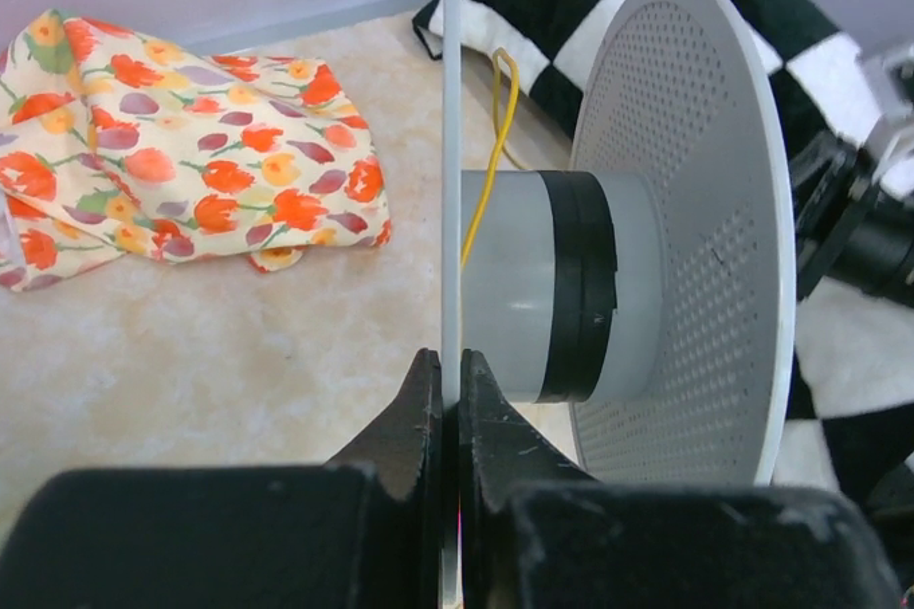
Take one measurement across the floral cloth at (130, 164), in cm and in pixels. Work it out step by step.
Real size ~ 17.6 cm
Endpoints: (120, 27), (138, 254)
Size in the image = sqrt((138 - 120)**2 + (254 - 27)**2) = 228 px
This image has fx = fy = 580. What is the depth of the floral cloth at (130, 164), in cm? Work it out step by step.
Depth = focal length * real size / size in the image = 580 * 17.6 / 228 = 44.8 cm
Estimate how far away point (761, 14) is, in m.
0.526
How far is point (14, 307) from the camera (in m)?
0.428
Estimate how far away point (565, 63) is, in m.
0.579
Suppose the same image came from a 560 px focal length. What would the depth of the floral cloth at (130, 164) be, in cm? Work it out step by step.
Depth = focal length * real size / size in the image = 560 * 17.6 / 228 = 43.2 cm
